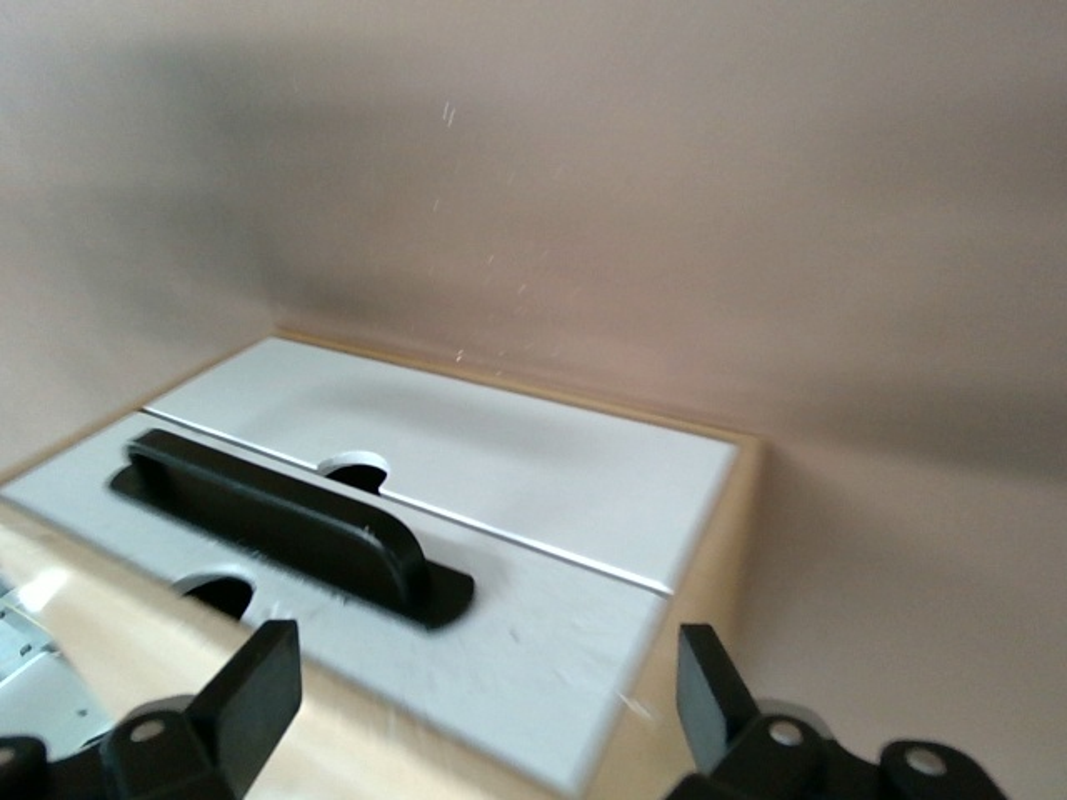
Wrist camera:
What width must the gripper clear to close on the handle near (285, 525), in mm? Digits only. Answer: 37
